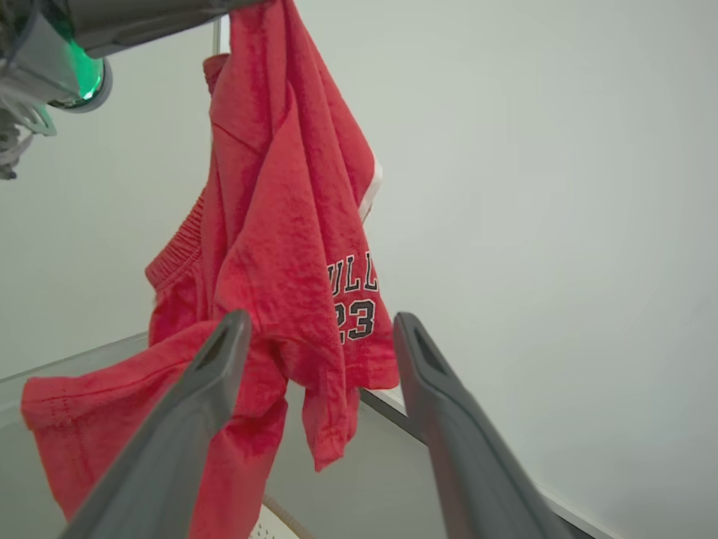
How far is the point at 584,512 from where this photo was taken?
626 mm

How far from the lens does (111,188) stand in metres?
0.68

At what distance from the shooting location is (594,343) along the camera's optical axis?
1.915 feet

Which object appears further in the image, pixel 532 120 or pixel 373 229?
pixel 373 229

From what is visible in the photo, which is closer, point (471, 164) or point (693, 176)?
point (693, 176)

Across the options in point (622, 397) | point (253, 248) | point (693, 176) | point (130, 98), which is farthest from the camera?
point (130, 98)

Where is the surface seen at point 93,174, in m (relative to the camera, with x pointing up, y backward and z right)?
(0.180, -0.649, -0.501)

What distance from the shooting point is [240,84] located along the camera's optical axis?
14.4cm

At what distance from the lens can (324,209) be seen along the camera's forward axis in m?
0.15

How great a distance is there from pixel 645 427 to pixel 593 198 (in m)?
0.35

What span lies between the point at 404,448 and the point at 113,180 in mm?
835

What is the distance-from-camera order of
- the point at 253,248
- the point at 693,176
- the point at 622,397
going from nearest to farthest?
the point at 253,248 < the point at 693,176 < the point at 622,397

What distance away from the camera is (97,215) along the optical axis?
67.3 centimetres

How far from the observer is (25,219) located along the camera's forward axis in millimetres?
573

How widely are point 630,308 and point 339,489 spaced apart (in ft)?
1.93

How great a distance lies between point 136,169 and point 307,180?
0.73 meters

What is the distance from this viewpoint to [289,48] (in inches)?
5.69

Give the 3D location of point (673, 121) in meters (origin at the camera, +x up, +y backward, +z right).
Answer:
(0.185, -0.488, 0.394)

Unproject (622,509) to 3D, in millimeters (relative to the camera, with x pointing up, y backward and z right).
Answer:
(-394, -586, 435)

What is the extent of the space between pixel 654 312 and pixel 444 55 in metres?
0.52

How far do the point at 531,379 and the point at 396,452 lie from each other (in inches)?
13.43

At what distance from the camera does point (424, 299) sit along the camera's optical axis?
765 millimetres
